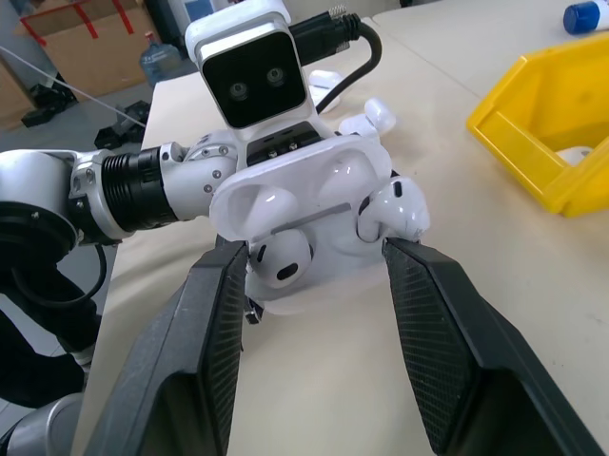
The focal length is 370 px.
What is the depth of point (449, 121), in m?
0.370
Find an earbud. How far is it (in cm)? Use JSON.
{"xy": [394, 211], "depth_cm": 11.5}
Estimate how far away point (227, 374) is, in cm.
7.0
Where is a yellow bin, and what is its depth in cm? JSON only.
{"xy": [546, 108], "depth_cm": 29.1}
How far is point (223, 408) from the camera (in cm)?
6.7
